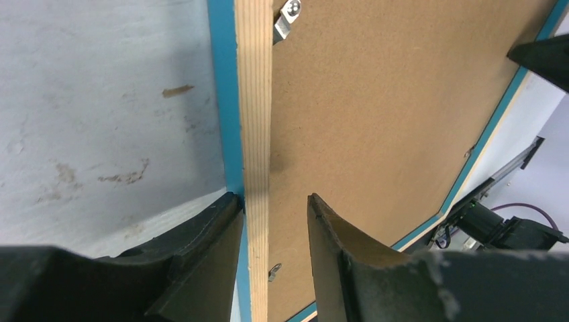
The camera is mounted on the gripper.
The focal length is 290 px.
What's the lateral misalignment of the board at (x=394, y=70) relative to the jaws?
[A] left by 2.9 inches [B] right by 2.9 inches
[B] right by 2.9 inches
